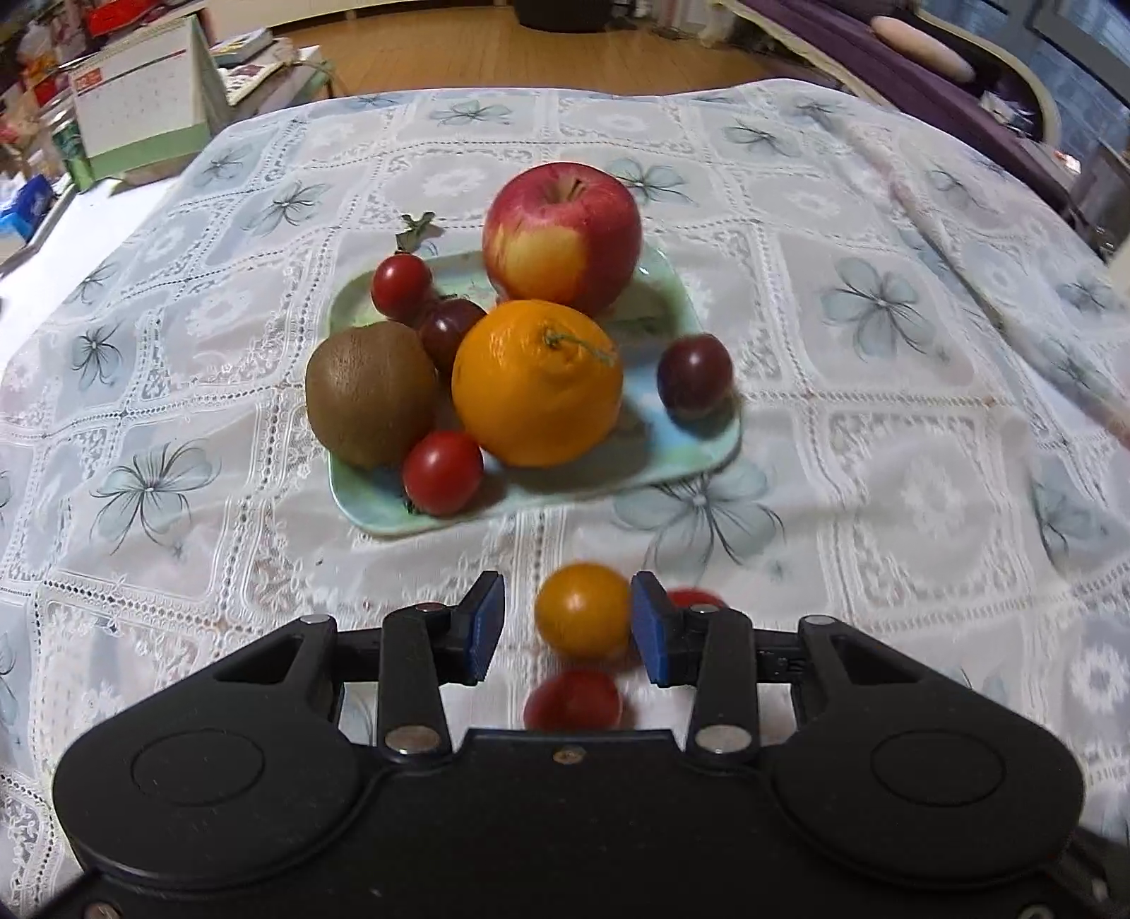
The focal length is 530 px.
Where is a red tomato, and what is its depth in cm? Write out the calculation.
Position in the image: (441, 473)
Edge pixels: (412, 503), (474, 441)
Size in pixels = sqrt((474 - 412)^2 + (503 - 441)^2) = 88 px
Real size: about 3.5 cm
Distance from the camera = focal length * real size / size in pixels = 530 * 3.5 / 88 = 21.1 cm
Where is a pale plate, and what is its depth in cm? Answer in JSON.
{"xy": [649, 448], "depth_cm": 24.1}
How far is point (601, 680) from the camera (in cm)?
17.1
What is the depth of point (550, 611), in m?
0.180
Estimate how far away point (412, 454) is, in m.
0.204
